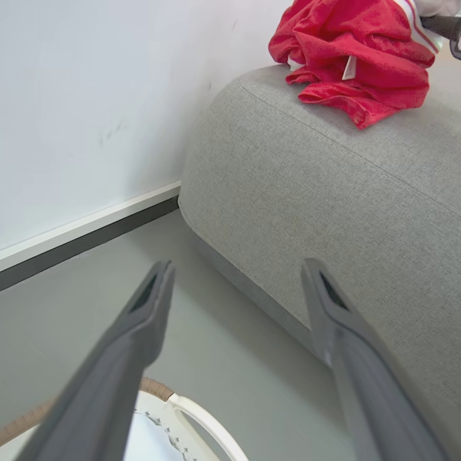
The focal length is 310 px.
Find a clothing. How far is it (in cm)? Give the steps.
Position in the image: (330, 31)
Opposite edges: (295, 64), (431, 64)
Apparent size = 431 − 295 = 136 px
True size ≈ 15.7 cm
Distance = focal length × true size / apparent size = 310 × 15.7 / 136 = 35.8 cm
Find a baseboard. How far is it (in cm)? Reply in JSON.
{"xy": [83, 234], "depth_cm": 51.6}
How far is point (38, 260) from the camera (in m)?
0.478
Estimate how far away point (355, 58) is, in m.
0.329
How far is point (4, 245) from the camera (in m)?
0.429
